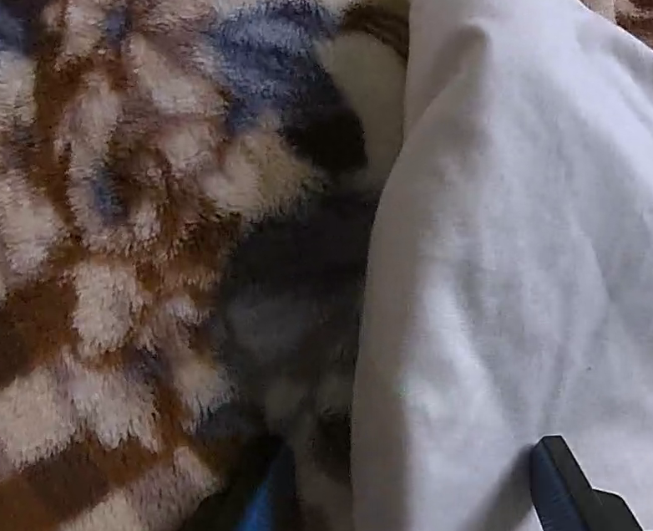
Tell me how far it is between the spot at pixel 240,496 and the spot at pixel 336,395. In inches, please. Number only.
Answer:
1.2
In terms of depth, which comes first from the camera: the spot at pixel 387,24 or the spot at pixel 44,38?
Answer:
spot at pixel 44,38
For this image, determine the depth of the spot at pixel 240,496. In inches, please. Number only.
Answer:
3.5
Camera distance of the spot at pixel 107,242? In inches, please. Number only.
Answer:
3.5
